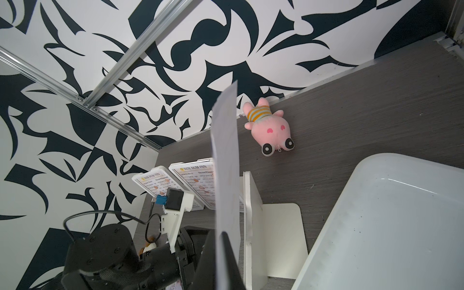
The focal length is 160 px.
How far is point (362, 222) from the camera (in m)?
0.325
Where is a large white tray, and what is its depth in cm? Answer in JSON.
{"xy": [390, 240], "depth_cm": 29.3}
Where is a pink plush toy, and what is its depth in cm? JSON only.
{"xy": [269, 128], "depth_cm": 46.6}
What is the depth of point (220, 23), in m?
0.461
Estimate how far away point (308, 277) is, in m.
0.304
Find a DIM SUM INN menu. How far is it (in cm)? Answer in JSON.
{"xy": [195, 173], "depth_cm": 41.5}
